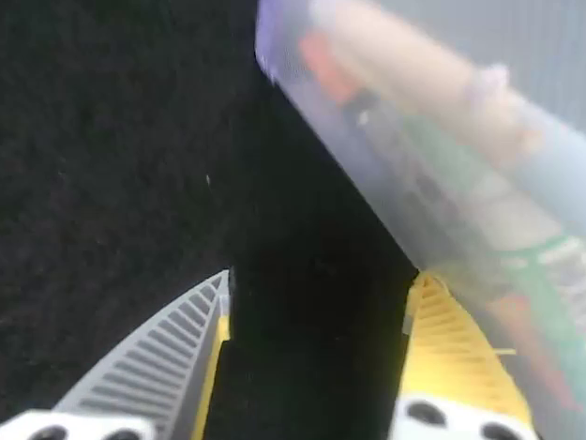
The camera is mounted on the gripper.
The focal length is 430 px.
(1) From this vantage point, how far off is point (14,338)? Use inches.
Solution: It's roughly 5.2 in from the lens.
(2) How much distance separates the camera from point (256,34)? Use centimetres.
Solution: Somewhere near 14.8 cm.
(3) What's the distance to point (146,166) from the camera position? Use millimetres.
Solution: That's 140 mm.
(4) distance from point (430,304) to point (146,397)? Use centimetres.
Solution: Somewhere around 7.5 cm.
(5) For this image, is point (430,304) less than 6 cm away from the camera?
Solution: No.
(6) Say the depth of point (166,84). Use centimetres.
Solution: Close to 14.1 cm.
